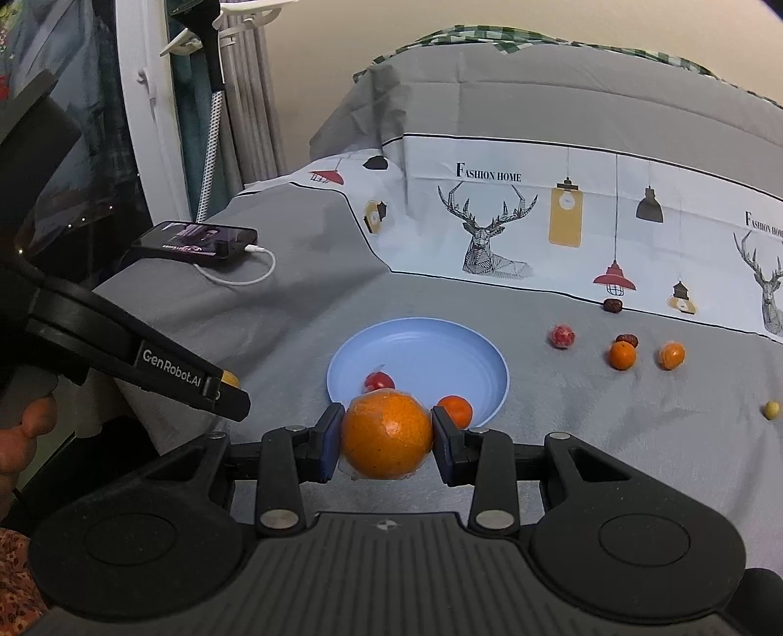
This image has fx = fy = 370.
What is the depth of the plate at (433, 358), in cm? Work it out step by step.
Physical size ≈ 19.9 cm
Opposite edges: (335, 353), (508, 382)
Size in pixels = sqrt((508 - 335)^2 + (382 - 353)^2) = 175 px
Distance = focal length * physical size / size in pixels = 370 * 19.9 / 175 = 42.1 cm
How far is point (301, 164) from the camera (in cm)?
105.3
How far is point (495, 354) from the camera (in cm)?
40.7
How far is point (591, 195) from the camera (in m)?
0.562
